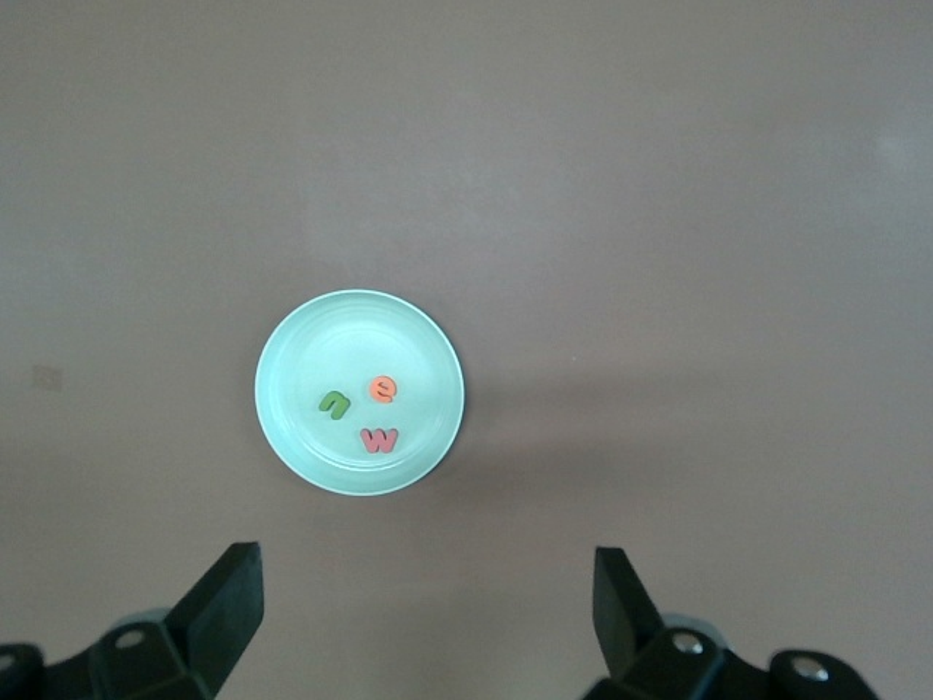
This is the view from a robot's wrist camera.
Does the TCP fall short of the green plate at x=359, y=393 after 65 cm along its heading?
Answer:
no
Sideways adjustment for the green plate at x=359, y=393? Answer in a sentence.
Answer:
I need to move sideways to line up with the green plate at x=359, y=393, and the move is 94 mm left.
